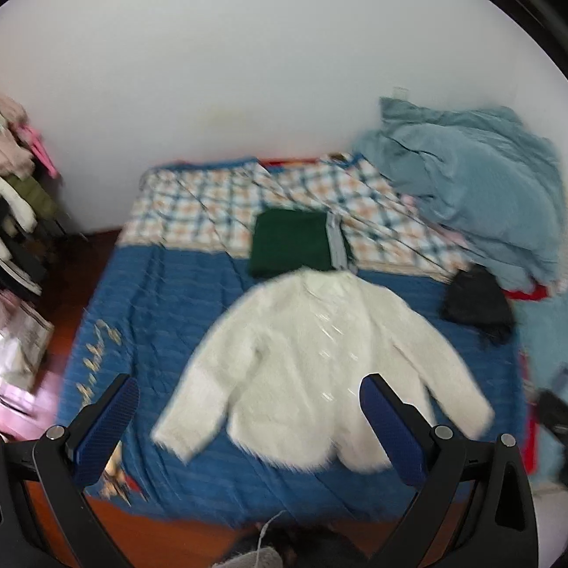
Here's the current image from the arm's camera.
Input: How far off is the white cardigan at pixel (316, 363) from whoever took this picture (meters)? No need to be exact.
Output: Approx. 0.66m
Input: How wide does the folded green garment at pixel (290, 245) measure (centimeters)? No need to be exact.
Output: Approx. 31cm
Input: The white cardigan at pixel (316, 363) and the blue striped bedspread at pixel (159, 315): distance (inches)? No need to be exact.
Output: Approx. 19in
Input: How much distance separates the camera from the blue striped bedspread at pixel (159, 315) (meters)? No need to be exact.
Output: Approx. 0.80m
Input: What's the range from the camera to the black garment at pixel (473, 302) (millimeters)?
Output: Approx. 642mm
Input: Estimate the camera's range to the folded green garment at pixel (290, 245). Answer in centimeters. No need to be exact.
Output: Approx. 82cm
